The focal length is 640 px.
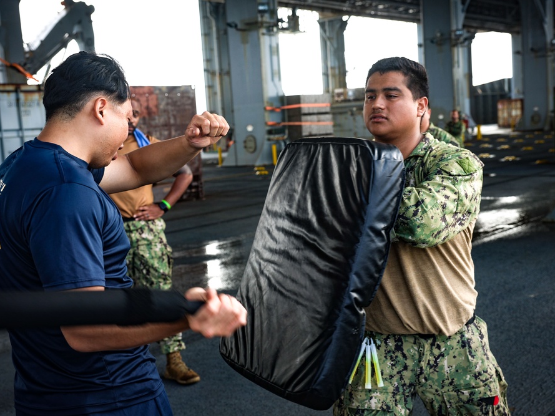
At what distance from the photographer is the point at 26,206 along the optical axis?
1737 millimetres

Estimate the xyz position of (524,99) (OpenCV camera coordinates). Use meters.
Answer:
(14.21, -6.24, 36.75)

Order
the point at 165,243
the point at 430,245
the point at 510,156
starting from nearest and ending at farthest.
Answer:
the point at 430,245 < the point at 165,243 < the point at 510,156

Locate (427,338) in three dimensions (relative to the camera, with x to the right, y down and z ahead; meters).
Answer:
(0.58, 0.51, 2.47)

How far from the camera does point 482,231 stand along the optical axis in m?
9.57

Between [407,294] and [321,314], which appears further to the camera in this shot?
[407,294]

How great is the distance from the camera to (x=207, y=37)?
1226 inches

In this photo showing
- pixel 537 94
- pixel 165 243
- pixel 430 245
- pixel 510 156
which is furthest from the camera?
pixel 537 94

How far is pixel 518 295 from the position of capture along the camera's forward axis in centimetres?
619

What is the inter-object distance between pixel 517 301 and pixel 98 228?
5.09 meters

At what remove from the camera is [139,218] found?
15.3ft

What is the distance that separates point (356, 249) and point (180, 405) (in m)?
2.73

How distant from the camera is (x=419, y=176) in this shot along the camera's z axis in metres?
2.54

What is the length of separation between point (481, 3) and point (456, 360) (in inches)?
1625

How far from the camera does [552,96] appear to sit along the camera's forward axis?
35456 millimetres

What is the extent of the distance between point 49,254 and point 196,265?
267 inches

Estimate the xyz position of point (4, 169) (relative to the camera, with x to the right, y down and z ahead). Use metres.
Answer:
(-0.84, -0.12, 1.98)

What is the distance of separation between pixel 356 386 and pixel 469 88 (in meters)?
43.8

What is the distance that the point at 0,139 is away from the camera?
42.1 feet

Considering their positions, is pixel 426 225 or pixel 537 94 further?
pixel 537 94

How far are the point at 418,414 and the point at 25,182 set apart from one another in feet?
10.0

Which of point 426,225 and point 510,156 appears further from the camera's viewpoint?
point 510,156

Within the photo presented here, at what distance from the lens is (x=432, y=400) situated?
2.51 meters
